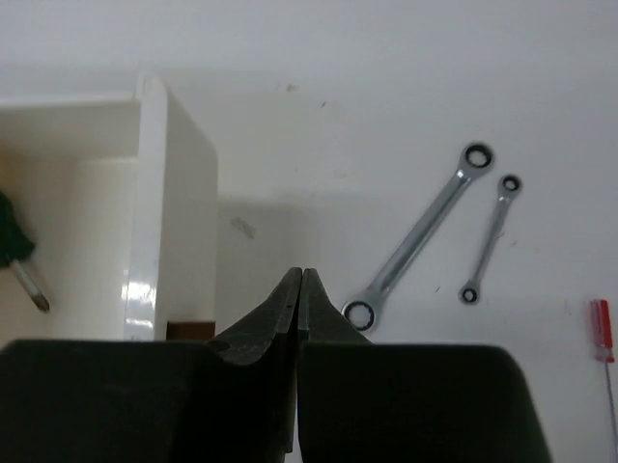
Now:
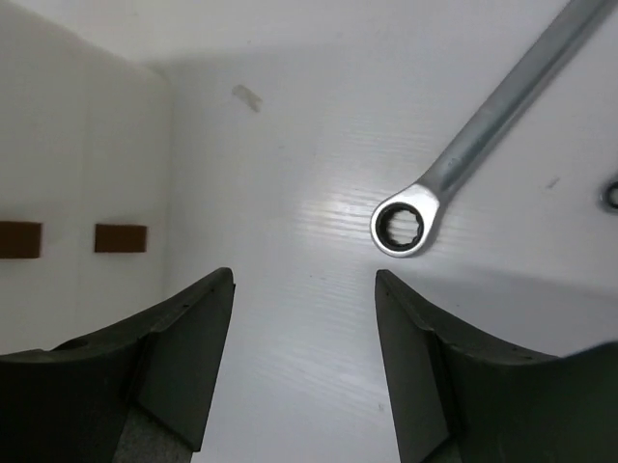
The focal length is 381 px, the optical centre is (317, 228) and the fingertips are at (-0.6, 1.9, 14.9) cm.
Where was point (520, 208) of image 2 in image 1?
[422, 303]
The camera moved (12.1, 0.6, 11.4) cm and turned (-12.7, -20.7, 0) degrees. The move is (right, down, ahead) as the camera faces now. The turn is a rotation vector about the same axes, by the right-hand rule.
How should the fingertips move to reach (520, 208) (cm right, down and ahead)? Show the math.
Same point in image 1: (422, 303)
Lens distortion: small
Corrected for the turn = (422, 303) rotated by (12.7, 20.7, 0) degrees = (591, 223)
Parallax in x = 591 - 520 = 71 px
Pixels from centre = 591 - 317 = 274 px
Depth = (focal length · move right - pixels from centre · move ahead) / parallax = (381 · 12.1 - 274 · 11.4) / 71 = (4610.1 - 3123.6) / 71 = 1486.5 / 71 = 20.9 cm
Right of the camera = (x - centre x) · depth / focal length = (520 - 317) · 20.9 / 381 = 11.1 cm
Down from the camera = (y - centre y) · depth / focal length = (208 - 228) · 20.9 / 381 = -1.1 cm
Offset = (right, down, depth) - fingertips = (11.1, -1.1, 20.9) - (-0.6, 1.9, 14.9) = (11.7, -3.0, 6.0) cm
Between the fingers? no
